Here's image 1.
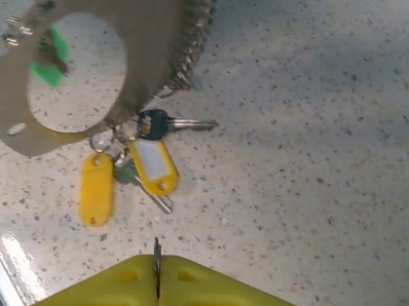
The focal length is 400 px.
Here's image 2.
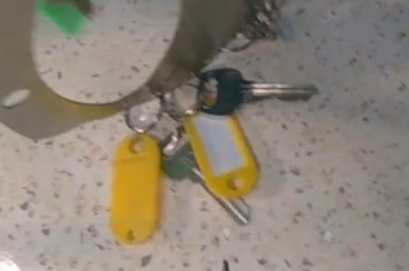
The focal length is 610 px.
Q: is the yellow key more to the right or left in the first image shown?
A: left
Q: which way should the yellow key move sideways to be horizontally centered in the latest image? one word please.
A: right
